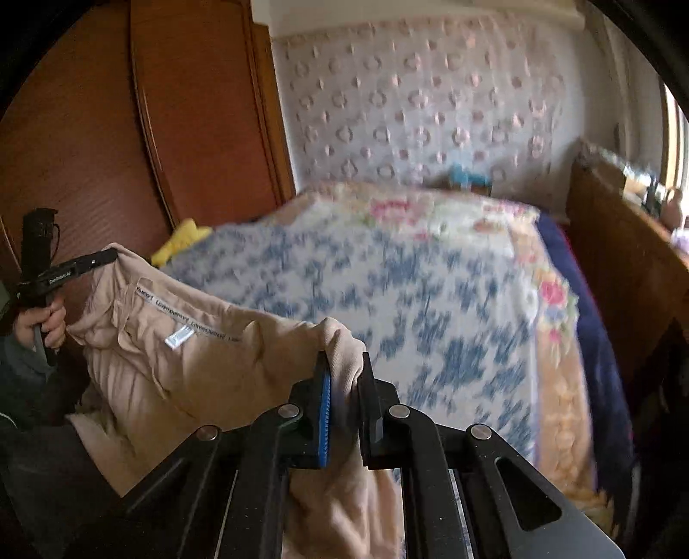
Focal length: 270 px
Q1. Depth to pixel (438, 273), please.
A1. 15.0 inches

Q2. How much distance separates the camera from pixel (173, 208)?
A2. 34.0 inches

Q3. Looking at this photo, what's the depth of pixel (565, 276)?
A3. 28.5 inches

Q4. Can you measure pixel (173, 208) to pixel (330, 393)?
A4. 42.8 inches

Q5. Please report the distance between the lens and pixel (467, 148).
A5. 63.5 inches

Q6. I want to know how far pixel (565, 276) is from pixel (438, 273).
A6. 29.4 inches

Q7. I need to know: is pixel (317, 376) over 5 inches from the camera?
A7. No

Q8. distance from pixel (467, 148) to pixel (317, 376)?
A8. 82.5 inches

